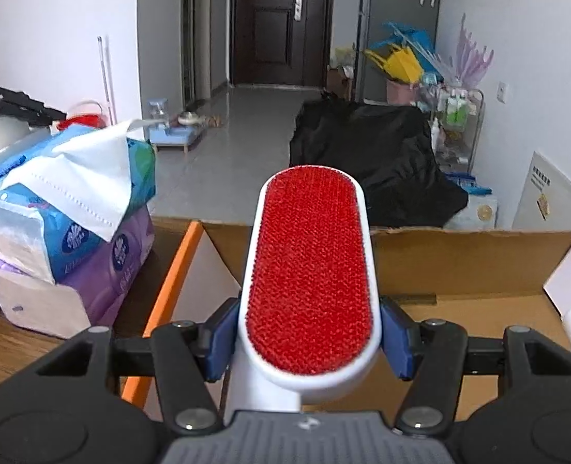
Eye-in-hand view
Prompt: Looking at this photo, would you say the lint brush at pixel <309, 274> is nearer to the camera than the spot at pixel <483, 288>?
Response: Yes.

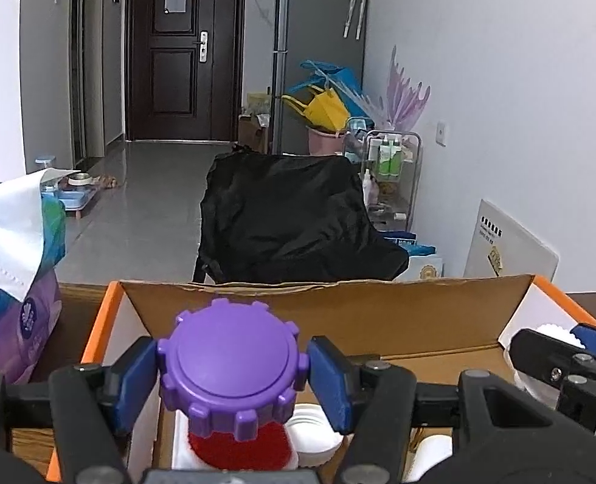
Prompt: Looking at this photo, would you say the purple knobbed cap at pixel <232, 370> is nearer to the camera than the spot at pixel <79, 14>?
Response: Yes.

